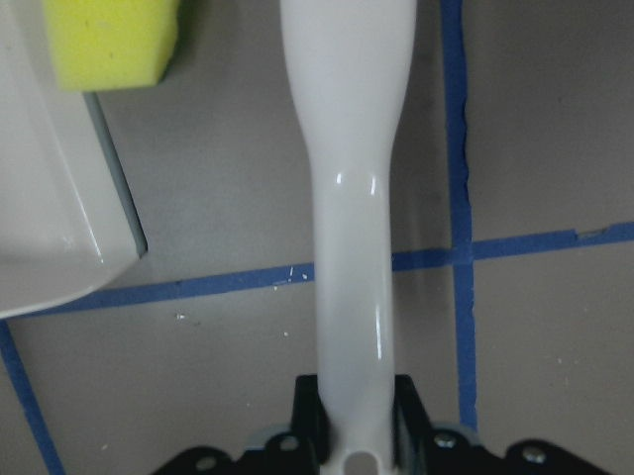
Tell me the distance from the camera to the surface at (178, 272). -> 22.7 centimeters or so.
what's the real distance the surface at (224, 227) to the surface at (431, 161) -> Best guess: 10.1 centimeters.
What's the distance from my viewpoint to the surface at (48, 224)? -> 21.7 centimeters from the camera.
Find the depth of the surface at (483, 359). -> 24.2 centimeters.
